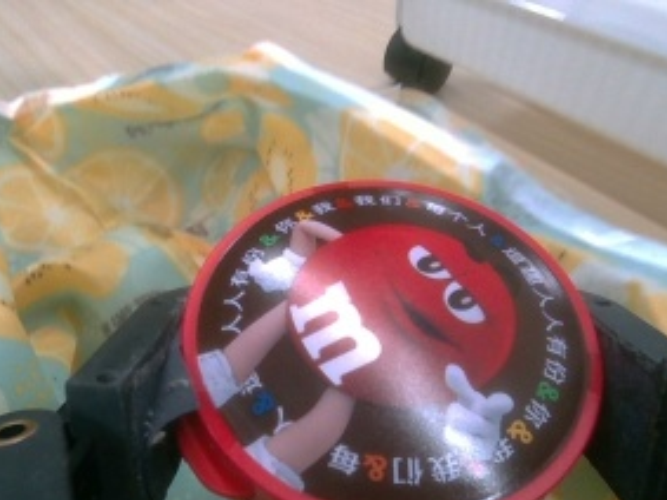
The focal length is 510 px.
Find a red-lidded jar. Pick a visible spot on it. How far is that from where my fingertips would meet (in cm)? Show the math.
Where the fingertips would meet: pixel (367, 312), depth ~ 11.2 cm
Red-lidded jar: pixel (387, 338), depth ~ 7.5 cm
Ahead = object depth - fingertip depth = 7.5 - 11.2 = -3.7 cm
Right of the fingertips ~ 0.0 cm
Down from the fingertips ~ 0.2 cm
Total distance = sqrt(ahead**2 + right**2 + down**2) = sqrt((-3.7)**2 + 0.0**2 + 0.2**2) = 3.7 cm
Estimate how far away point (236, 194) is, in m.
0.21
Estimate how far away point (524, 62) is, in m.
0.22
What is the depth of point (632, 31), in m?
0.29
